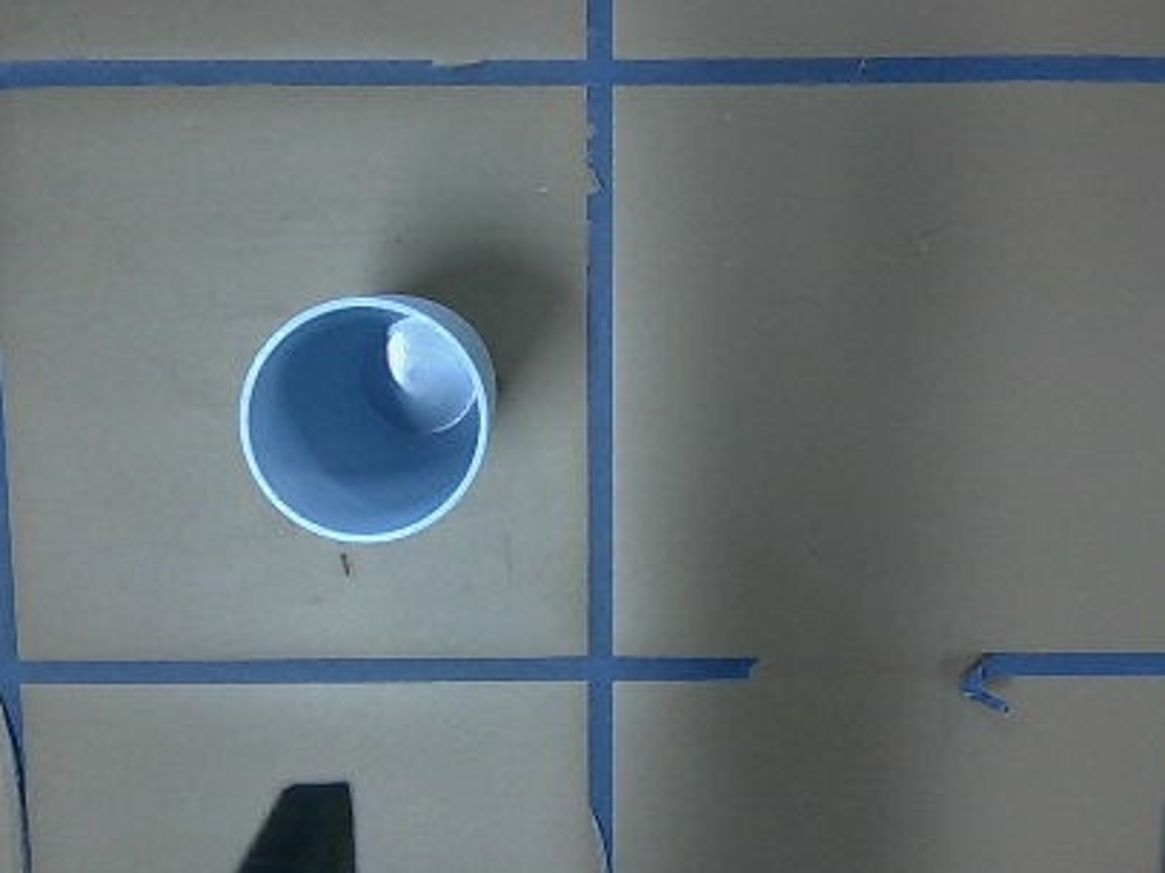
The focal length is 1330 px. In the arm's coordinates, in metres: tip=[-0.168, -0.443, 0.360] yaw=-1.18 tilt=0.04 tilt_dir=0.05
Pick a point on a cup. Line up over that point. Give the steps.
Cup: at (367, 405)
Spot straight below the gripper: (672, 416)
Gap right in the picture ≈ -0.120 m
Gap up in the picture ≈ 0.008 m
Picture right, in the arm's axes = (cos(yaw), sin(yaw)) = (cos(-1.18), sin(-1.18)) = (0.381, -0.925)
Picture up, in the arm's axes = (-sin(yaw), cos(yaw)) = (0.925, 0.381)
Move = gap right × picture right + gap up × picture up = -0.120 × (0.381, -0.925) + 0.008 × (0.925, 0.381) = (-0.038, 0.114) m
Goal = tip + move = (-0.168, -0.443) + (-0.038, 0.114) = (-0.206, -0.329) m
Length of the move = √((-0.038)² + 0.114²) = 0.120 m
Already lined up (within 0.02 m)? 0.120 ≥ 0.02, so no
